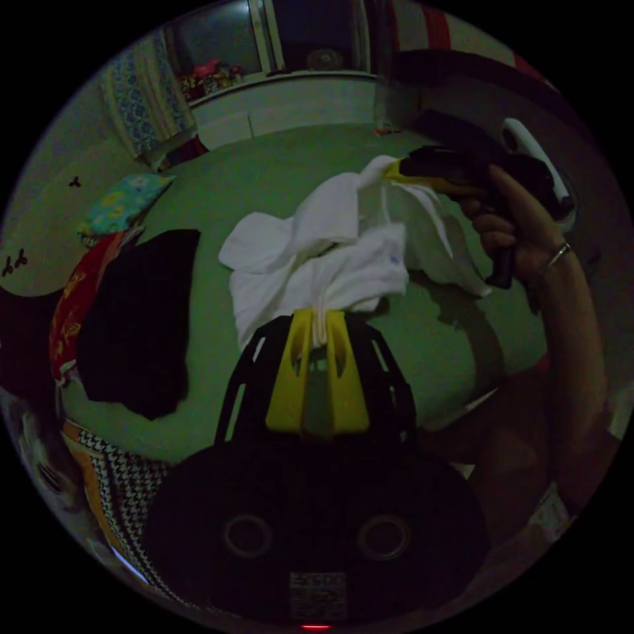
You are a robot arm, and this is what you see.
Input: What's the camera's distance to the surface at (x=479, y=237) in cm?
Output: approx. 37.3 centimetres
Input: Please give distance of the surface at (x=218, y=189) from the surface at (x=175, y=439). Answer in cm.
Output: approx. 84.4 centimetres
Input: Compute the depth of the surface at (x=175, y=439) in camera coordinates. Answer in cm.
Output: approx. 24.9 centimetres
